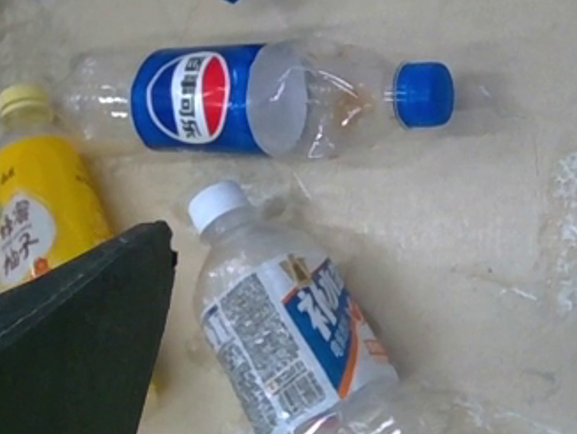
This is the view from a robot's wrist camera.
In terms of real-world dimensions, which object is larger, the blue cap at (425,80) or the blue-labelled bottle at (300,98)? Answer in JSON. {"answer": "blue-labelled bottle"}
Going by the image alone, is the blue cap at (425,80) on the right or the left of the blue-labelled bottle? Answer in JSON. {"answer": "right"}
